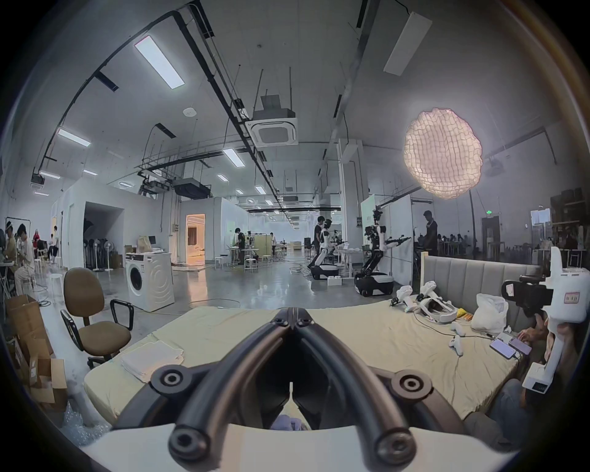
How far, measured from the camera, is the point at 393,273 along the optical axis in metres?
3.49

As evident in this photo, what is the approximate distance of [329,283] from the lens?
379.7 centimetres

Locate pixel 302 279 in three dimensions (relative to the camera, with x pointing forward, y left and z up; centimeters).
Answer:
(462.2, -19.0, -115.8)

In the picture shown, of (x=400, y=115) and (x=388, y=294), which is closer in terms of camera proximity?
(x=388, y=294)

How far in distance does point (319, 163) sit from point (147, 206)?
8.18m

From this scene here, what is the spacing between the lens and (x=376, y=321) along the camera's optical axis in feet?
3.12

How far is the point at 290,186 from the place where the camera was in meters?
8.43

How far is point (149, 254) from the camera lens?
1.86 meters

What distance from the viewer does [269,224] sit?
7873mm

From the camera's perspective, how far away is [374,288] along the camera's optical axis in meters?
2.73

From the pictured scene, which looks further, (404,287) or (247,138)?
(247,138)

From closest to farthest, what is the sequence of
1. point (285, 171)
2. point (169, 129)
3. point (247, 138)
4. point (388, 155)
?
1. point (247, 138)
2. point (169, 129)
3. point (388, 155)
4. point (285, 171)

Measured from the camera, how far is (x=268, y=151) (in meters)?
7.22

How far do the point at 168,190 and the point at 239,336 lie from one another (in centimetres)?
807.1

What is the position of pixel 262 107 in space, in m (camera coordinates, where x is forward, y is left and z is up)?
(4.430, 1.034, 4.075)

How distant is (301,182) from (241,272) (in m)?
5.18

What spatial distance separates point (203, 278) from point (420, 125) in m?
5.61

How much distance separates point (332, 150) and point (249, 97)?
4161mm

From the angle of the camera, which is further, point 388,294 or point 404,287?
point 388,294

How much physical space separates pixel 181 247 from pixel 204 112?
18.299ft

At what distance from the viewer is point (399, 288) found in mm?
2935

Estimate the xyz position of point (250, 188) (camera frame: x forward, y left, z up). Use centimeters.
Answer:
(792.0, 215.4, 231.4)

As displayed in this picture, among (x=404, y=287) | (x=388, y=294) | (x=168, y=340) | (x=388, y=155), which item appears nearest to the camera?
(x=168, y=340)
